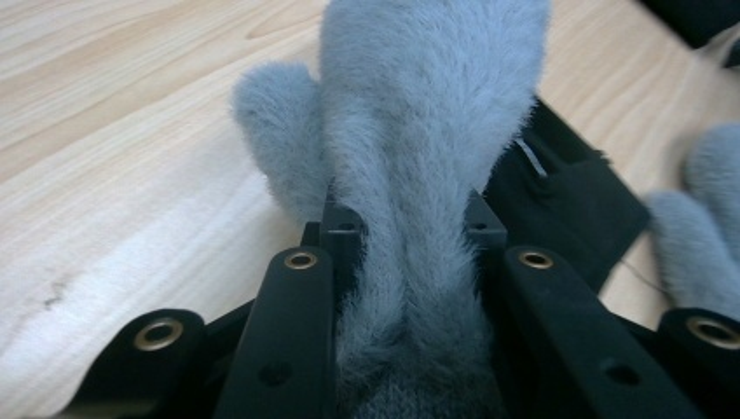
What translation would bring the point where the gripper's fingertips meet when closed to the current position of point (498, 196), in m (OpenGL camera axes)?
(0.055, 0.009, -0.079)

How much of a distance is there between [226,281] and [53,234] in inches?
2.87

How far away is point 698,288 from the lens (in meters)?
0.191

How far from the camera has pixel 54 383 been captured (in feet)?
0.454

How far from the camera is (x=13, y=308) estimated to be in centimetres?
14.4

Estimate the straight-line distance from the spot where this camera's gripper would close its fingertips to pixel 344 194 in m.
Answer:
0.027

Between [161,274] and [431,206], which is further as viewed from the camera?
[161,274]

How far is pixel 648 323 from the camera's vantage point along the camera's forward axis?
196mm

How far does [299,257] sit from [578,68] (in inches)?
10.35

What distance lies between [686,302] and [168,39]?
30.6 cm

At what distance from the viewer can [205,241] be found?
6.60 inches

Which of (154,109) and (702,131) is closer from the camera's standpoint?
(154,109)

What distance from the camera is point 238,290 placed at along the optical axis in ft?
0.538

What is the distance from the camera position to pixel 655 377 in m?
0.048

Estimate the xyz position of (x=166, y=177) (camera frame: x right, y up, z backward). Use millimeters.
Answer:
(-94, 15, -175)

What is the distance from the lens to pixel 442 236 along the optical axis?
0.269 feet

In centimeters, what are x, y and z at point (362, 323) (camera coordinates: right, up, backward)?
(-0.2, -2.4, -7.9)

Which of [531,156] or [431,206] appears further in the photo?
[531,156]

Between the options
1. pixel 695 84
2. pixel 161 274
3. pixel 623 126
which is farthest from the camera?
pixel 695 84

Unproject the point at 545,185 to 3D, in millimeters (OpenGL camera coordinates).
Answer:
(92, 13, -198)

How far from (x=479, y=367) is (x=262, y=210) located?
0.129m

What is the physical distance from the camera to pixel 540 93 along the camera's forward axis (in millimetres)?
243

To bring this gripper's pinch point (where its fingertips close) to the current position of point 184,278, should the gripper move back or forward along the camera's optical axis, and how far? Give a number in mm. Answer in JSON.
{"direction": "forward", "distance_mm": 49}

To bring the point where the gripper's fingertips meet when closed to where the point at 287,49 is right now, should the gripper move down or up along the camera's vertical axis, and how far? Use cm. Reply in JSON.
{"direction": "up", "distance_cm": 9.3}

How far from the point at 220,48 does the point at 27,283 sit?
14.2cm

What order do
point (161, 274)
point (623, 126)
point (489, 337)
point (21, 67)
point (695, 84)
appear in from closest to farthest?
point (489, 337)
point (161, 274)
point (21, 67)
point (623, 126)
point (695, 84)

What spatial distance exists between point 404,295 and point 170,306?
0.118 meters
